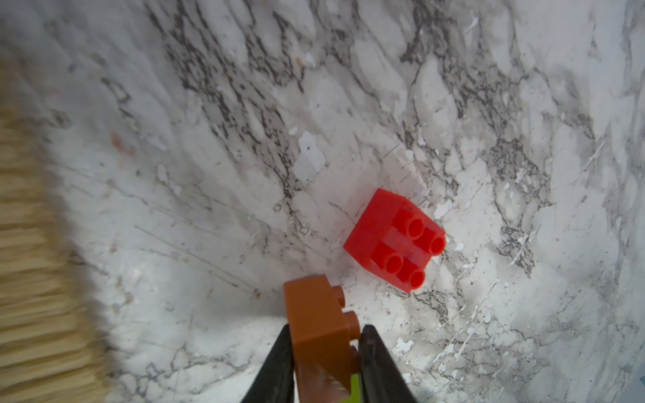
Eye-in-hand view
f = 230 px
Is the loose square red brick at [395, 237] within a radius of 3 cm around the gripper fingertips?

nope

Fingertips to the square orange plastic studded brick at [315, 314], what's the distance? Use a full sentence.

The gap from the gripper tips to the square orange plastic studded brick at [315, 314] is around 2.0 cm.

